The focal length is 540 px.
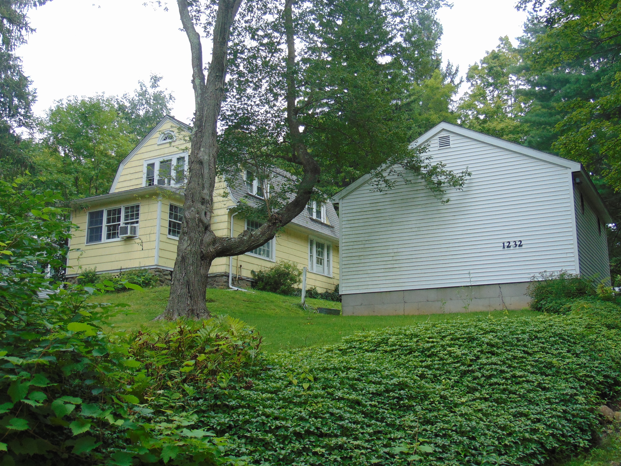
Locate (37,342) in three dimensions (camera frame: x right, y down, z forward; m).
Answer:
(-1.56, 0.63, 3.10)

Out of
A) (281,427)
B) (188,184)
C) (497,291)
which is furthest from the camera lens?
(497,291)

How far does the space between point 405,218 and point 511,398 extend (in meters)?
11.1

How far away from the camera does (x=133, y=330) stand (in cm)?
644

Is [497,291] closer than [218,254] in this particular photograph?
No

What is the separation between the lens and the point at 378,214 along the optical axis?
1711cm

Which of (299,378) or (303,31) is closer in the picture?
(299,378)

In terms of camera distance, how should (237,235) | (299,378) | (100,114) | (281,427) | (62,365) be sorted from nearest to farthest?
(62,365) < (281,427) < (299,378) < (237,235) < (100,114)

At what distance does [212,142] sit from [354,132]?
475 centimetres

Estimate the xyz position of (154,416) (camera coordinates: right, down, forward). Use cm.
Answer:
(-113, 133, 393)

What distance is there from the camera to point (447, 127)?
55.0 ft

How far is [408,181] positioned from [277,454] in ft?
44.5

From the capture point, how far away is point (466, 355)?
6.73 metres

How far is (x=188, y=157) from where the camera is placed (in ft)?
64.4

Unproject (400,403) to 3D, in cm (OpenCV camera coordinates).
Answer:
(87, 165, 524)

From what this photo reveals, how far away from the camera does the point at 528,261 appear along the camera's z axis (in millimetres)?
14848

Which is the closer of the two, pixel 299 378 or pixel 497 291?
pixel 299 378

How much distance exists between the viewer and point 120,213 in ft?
66.6

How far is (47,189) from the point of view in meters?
3.70

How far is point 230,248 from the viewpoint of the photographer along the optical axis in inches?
494

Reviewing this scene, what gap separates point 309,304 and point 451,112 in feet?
66.2

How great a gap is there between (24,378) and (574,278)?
45.6 ft

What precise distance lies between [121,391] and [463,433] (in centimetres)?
311
